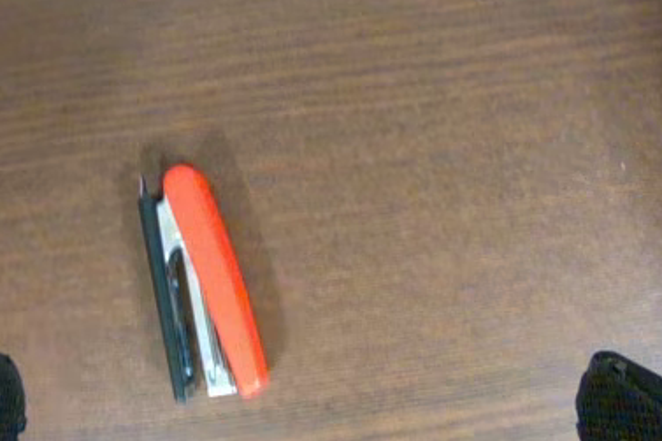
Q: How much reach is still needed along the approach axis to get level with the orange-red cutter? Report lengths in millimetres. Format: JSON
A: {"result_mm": 137}
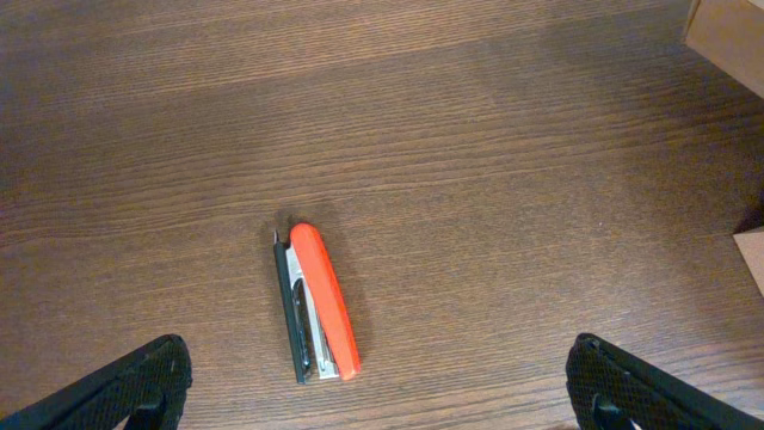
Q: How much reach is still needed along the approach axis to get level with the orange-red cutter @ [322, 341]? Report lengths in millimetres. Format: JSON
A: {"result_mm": 119}
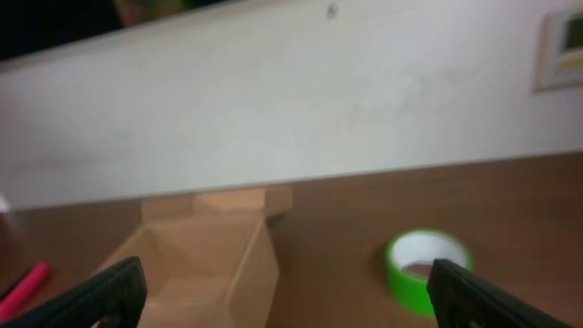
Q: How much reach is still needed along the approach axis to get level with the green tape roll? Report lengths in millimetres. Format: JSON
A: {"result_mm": 235}
